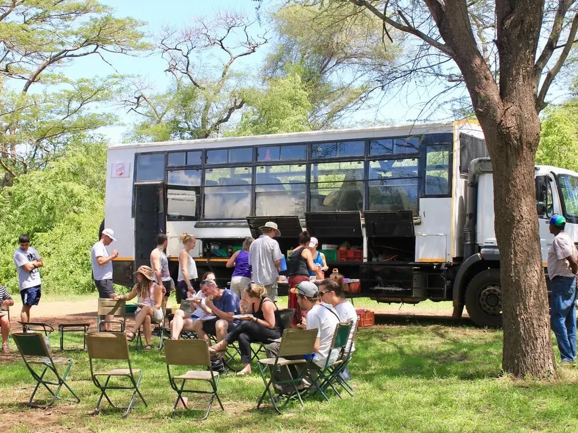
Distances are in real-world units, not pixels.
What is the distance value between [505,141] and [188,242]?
4.95m

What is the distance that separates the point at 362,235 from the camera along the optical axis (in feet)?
42.0

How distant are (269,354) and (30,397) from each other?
2.30 meters

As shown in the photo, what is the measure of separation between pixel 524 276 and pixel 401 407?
6.30 ft

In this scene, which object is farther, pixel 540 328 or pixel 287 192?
pixel 287 192

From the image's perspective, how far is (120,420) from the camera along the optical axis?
639 centimetres

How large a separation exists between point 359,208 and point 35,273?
17.5 feet

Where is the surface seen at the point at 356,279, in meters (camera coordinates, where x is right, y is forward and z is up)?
(1.12, 12.50, -1.05)

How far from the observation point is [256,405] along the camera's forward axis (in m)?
6.79

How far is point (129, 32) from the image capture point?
1147 inches

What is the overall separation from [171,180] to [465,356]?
759 centimetres

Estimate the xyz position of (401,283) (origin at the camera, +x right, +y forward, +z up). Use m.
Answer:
(1.86, 12.54, -1.12)

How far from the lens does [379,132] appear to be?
12.8 m

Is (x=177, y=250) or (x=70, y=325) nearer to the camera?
(x=70, y=325)

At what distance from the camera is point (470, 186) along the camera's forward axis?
1241 cm

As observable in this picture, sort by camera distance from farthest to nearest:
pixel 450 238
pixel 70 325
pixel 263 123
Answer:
1. pixel 263 123
2. pixel 450 238
3. pixel 70 325

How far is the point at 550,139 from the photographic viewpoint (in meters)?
21.0

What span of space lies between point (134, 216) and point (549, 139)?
12126 mm

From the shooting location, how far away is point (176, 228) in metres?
14.5

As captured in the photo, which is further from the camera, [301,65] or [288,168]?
[301,65]

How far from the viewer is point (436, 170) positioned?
40.5 feet

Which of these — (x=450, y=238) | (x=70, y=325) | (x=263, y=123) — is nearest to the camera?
(x=70, y=325)

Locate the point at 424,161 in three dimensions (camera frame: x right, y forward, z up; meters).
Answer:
(2.24, 12.45, 0.91)
